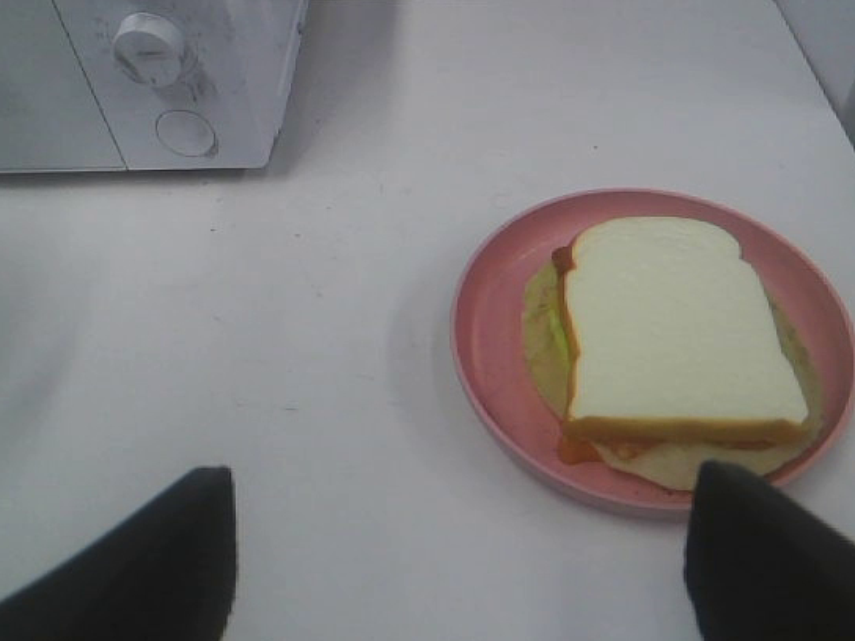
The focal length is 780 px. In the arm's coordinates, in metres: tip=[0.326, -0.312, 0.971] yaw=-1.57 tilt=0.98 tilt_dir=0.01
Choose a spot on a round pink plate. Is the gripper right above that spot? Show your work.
Round pink plate: pixel (486, 332)
Where the gripper would land: below the image
Offset right in the image ≈ 0.016 m
Offset up in the image ≈ 0.193 m
Image right, in the arm's axes = (cos(yaw), sin(yaw)) = (cos(-1.57), sin(-1.57)) = (0.001, -1.000)
Image up, in the arm's axes = (-sin(yaw), cos(yaw)) = (1.000, 0.001)
Move = offset right · image right + offset up · image up = 0.016 · (0.001, -1.000) + 0.193 · (1.000, 0.001) = (0.193, -0.016) m
New position = tip + move = (0.326, -0.312) + (0.193, -0.016) = (0.519, -0.328) m
Length of the move = √(0.193² + (-0.016)²) = 0.194 m
Lined up (within 0.02 m)? 0.194 ≥ 0.02, so no
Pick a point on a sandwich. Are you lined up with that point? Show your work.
Sandwich: pixel (682, 340)
Where the gripper would land: below the image
Offset right in the image ≈ 0.106 m
Offset up in the image ≈ 0.158 m
Image right, in the arm's axes = (cos(yaw), sin(yaw)) = (cos(-1.57), sin(-1.57)) = (0.001, -1.000)
Image up, in the arm's axes = (-sin(yaw), cos(yaw)) = (1.000, 0.001)
Move = offset right · image right + offset up · image up = 0.106 · (0.001, -1.000) + 0.158 · (1.000, 0.001) = (0.158, -0.106) m
New position = tip + move = (0.326, -0.312) + (0.158, -0.106) = (0.484, -0.418) m
Length of the move = √(0.158² + (-0.106)²) = 0.190 m
Lined up (within 0.02 m)? 0.190 ≥ 0.02, so no
